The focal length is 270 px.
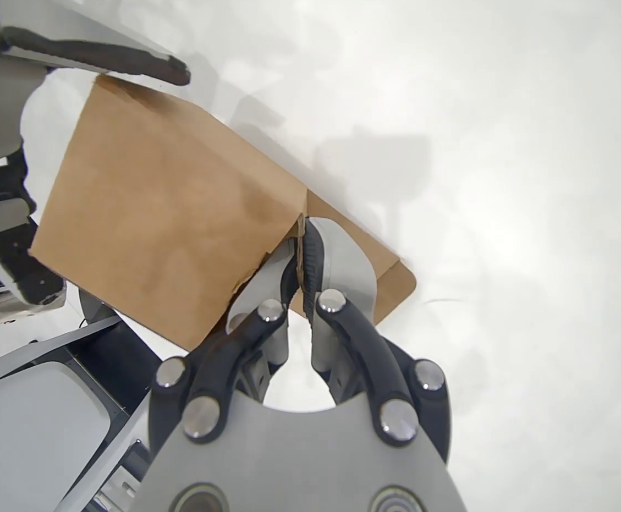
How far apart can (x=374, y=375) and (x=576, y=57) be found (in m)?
0.18

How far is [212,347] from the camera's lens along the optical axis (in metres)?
0.07

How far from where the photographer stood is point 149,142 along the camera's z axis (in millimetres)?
92

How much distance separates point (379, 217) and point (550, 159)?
102mm

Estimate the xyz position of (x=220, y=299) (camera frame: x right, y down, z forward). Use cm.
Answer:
(-4.0, 1.9, 11.5)

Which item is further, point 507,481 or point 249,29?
point 507,481

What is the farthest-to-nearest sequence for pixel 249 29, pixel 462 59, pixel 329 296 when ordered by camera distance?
pixel 249 29
pixel 462 59
pixel 329 296

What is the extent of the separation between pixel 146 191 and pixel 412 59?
152 mm

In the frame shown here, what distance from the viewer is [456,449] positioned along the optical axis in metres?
0.24

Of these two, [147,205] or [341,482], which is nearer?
[341,482]

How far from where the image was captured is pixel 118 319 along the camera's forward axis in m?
0.67

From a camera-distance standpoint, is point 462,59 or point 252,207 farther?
point 462,59

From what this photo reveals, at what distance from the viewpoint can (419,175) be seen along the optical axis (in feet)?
0.52

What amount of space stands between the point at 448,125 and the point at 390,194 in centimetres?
5.2

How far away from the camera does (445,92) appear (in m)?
0.14

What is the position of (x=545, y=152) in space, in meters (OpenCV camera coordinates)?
(0.132, -0.058, 0.134)

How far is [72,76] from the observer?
193 millimetres

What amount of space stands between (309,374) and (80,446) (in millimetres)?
343

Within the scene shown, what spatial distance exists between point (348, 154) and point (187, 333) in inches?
5.37

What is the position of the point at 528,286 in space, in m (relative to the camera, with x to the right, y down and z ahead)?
(0.144, 0.021, 0.167)

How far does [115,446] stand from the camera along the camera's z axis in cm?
39.3

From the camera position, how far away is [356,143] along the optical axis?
0.16 meters

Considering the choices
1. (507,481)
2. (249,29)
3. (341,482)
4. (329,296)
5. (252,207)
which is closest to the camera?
(341,482)
